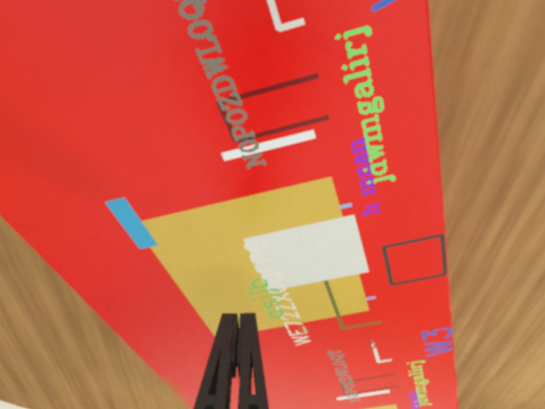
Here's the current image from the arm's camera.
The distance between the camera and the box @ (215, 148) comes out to 11 centimetres.
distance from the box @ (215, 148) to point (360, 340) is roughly 10 centimetres
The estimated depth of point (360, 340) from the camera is 18 centimetres.
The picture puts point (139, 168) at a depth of 12 centimetres.
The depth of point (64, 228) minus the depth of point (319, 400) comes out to -8 centimetres.
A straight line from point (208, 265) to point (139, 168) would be 4 centimetres long.
